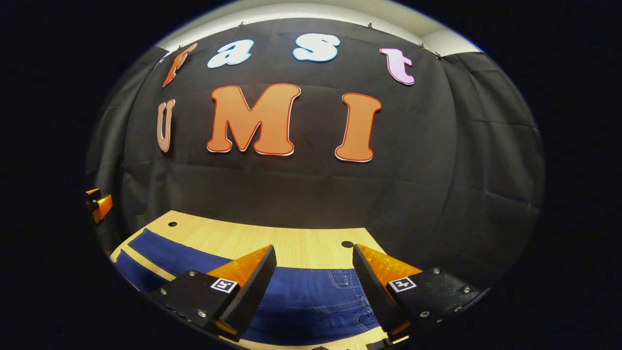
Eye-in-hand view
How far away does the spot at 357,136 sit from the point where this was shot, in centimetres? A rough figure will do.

about 52 centimetres

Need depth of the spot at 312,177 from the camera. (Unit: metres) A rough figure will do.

about 0.59 metres

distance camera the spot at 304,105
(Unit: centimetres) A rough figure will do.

about 48 centimetres

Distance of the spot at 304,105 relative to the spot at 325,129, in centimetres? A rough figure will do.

about 12 centimetres

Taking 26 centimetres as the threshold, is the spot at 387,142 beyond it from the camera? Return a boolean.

true

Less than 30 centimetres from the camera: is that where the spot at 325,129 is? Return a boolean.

false

